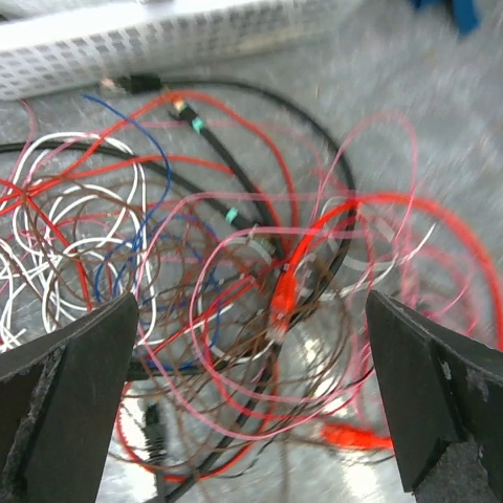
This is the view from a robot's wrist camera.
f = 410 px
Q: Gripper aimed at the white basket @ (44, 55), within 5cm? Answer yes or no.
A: no
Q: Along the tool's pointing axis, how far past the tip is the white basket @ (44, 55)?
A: Still 16.7cm.
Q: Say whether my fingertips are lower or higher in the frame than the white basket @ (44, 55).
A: In the frame, the fingertips appear lower than the white basket @ (44, 55).
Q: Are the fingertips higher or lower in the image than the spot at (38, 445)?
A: In the image, the fingertips appear higher than the spot at (38, 445).
